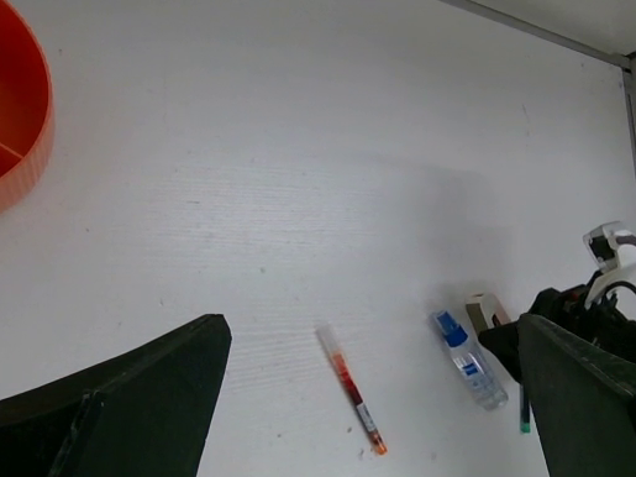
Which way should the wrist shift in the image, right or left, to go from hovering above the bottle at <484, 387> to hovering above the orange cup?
left

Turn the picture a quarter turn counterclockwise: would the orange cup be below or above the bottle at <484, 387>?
below

